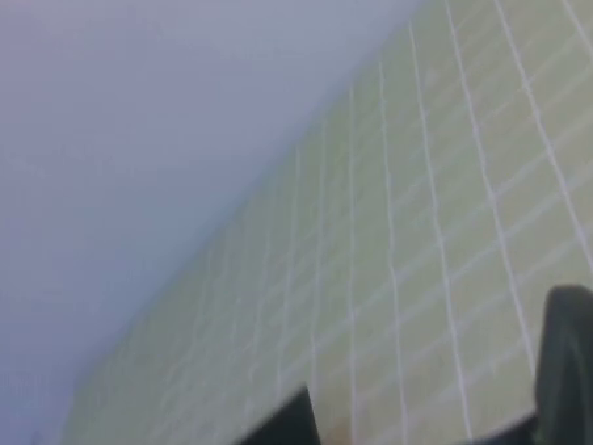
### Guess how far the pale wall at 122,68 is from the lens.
33.8 inches.

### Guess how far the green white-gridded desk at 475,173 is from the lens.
22.4 inches.

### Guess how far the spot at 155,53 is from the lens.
33.2 inches.

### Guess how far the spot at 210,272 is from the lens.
40.4 inches.

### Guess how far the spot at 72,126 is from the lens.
35.9 inches.

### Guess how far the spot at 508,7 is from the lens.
26.1 inches.

